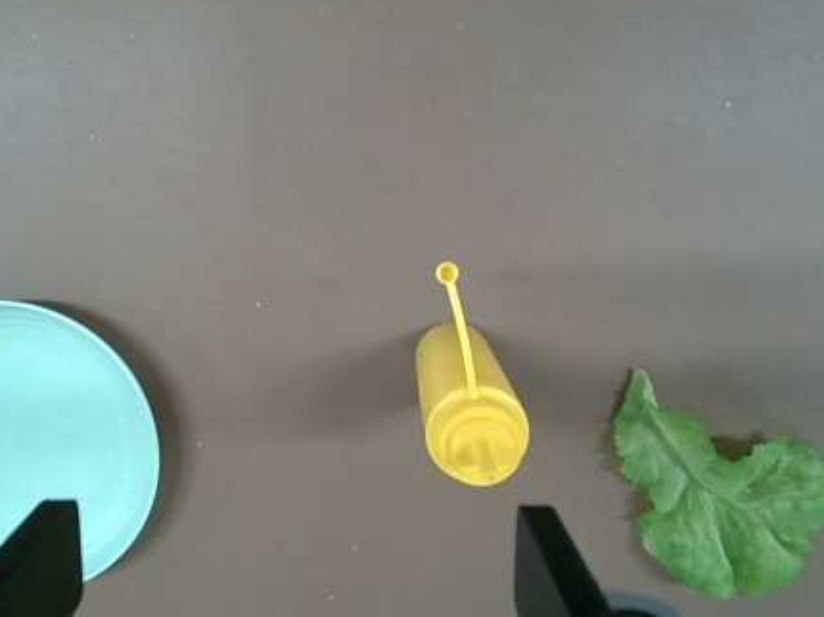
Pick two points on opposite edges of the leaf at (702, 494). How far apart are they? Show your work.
True size ≈ 13.2 cm
Endpoints: (621, 458), (812, 543)
Size in pixels = √((812 - 621)² + (543 - 458)²) = 209 px
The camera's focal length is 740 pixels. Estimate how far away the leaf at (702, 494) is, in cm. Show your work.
Distance from the camera = focal length × true size / size in pixels = 740 × 13.2 / 209 = 46.7 cm
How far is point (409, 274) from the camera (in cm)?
47.2
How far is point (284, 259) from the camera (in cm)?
47.4
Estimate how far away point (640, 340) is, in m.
0.471
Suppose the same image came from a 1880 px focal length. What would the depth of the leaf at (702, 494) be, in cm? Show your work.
Distance from the camera = focal length × true size / size in pixels = 1880 × 13.2 / 209 = 118.7 cm
